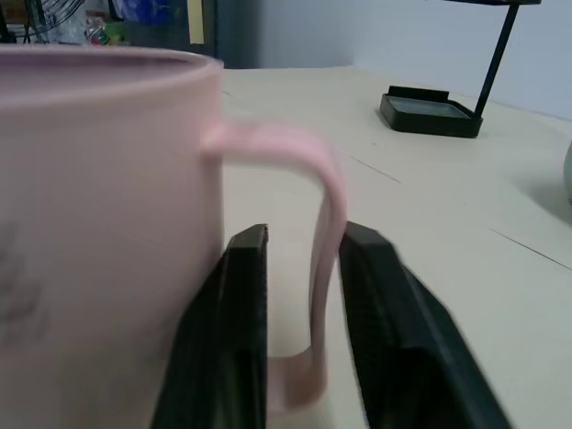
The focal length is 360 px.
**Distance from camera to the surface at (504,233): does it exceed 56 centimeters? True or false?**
false

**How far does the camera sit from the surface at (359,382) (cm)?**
approx. 6.6 centimeters

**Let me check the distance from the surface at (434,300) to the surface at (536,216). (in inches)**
approx. 9.5 inches

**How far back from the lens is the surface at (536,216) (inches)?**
approx. 10.0 inches

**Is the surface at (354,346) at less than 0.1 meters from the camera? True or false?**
true

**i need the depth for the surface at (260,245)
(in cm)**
approx. 7.2 centimeters

